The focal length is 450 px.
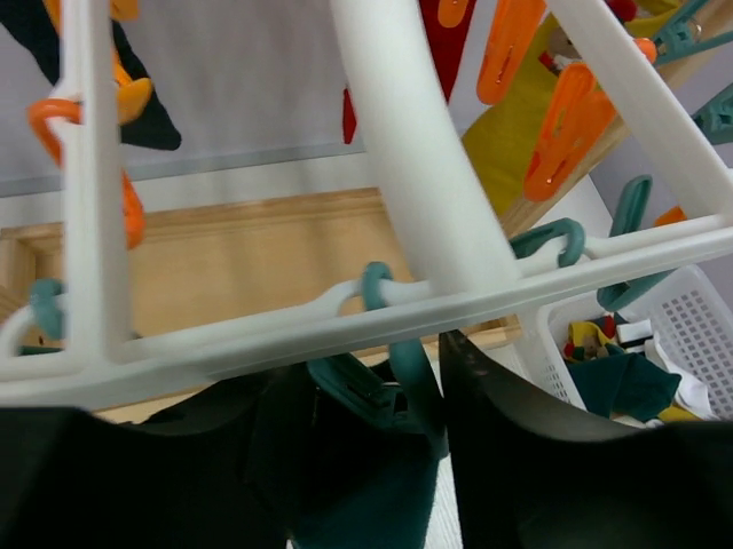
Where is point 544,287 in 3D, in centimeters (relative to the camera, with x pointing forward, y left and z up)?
(10.1, -3.9, -0.3)

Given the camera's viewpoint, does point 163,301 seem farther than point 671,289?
No

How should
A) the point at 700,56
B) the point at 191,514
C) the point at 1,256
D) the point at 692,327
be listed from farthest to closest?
the point at 692,327, the point at 1,256, the point at 700,56, the point at 191,514

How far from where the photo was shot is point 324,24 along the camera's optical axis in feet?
1.625

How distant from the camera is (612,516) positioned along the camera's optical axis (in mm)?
32

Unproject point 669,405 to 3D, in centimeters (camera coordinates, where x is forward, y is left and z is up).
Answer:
(49.8, -33.5, -14.7)

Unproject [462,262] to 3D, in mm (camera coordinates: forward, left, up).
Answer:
(102, -20, 3)

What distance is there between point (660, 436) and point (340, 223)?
1.957 ft

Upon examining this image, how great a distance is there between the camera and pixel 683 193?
5.20 inches

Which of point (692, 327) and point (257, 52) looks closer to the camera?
point (257, 52)

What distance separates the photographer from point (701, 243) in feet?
0.371

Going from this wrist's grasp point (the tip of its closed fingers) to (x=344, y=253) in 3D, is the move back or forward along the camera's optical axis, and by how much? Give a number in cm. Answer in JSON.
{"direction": "forward", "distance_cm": 45.4}

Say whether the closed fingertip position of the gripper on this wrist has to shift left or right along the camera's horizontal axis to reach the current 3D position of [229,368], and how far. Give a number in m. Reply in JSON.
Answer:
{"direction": "left", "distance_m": 0.031}

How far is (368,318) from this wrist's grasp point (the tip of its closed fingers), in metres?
0.054

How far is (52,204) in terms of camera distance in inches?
22.07

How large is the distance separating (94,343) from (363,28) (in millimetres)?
103

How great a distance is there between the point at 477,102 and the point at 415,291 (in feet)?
2.242

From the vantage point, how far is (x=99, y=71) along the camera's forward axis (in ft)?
0.360

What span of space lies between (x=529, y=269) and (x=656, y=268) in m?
0.038

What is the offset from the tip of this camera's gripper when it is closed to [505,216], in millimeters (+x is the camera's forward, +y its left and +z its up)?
(329, -142, 82)

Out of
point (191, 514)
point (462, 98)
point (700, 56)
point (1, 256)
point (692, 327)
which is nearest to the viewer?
point (191, 514)

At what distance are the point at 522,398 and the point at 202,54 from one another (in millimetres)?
529

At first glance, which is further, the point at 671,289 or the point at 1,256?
the point at 671,289

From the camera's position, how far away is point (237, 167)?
2.103ft

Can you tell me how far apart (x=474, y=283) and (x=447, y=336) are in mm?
30

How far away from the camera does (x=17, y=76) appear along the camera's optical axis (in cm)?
45.1

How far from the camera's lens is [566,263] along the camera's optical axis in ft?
0.346
